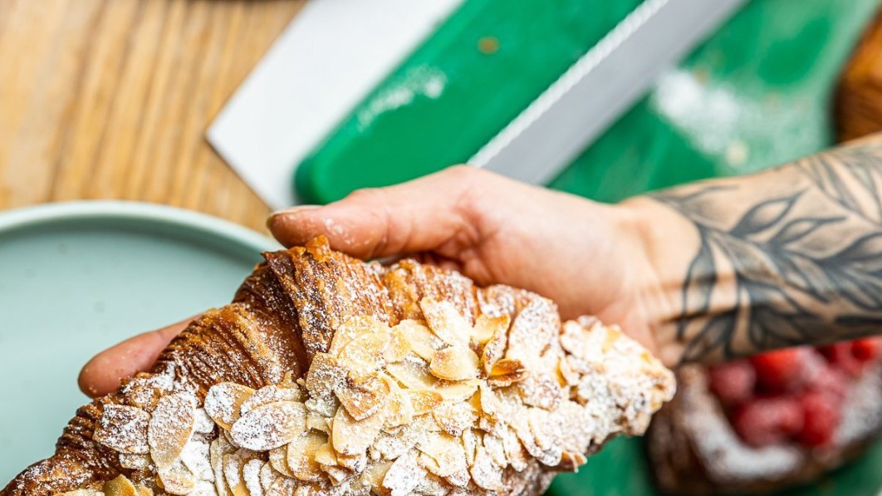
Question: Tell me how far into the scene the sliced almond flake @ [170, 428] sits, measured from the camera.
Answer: 0.337 m.

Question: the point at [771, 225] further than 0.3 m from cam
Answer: Yes.

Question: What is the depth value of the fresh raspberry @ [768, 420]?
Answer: 0.544 m.

